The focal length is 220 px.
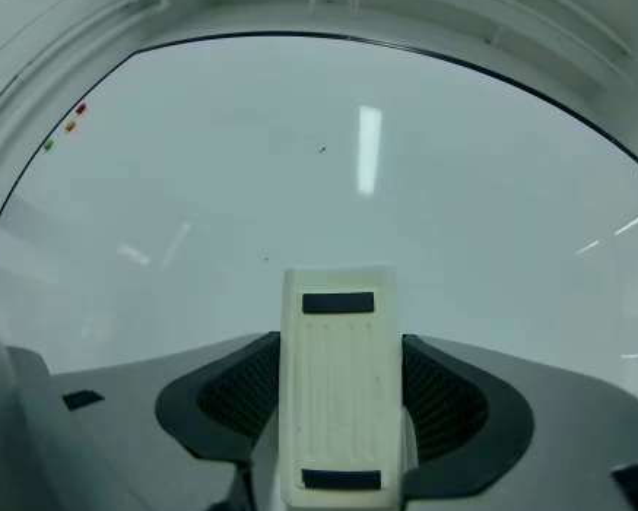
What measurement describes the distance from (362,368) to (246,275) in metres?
0.089

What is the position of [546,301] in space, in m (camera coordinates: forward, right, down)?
(0.106, 0.153, 0.038)

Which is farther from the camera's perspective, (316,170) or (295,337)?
(316,170)

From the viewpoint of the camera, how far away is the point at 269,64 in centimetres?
22.2

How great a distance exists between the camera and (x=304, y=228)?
14.4 cm

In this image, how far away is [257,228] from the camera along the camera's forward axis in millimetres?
148

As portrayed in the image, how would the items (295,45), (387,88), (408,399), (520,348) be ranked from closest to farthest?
(408,399) → (520,348) → (387,88) → (295,45)

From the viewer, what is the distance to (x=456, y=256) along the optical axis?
125 millimetres

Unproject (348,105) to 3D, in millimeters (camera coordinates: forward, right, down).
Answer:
(179, 25, -141)

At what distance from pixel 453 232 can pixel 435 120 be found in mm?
117

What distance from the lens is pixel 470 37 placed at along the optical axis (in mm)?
951

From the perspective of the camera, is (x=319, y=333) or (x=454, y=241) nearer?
(x=319, y=333)

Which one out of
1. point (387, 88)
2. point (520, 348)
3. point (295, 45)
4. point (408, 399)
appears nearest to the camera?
point (408, 399)

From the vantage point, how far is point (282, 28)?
37.09 inches

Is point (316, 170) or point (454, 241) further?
point (316, 170)

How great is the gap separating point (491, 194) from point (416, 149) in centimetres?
7.0

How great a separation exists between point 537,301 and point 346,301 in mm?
135

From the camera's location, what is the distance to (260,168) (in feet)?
0.539

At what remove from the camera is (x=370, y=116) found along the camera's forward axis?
0.172 metres

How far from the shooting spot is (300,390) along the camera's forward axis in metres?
0.086

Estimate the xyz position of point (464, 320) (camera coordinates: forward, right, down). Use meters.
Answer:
(0.113, 0.085, 0.041)

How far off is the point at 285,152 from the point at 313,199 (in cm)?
5.3

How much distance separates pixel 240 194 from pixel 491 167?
0.206m
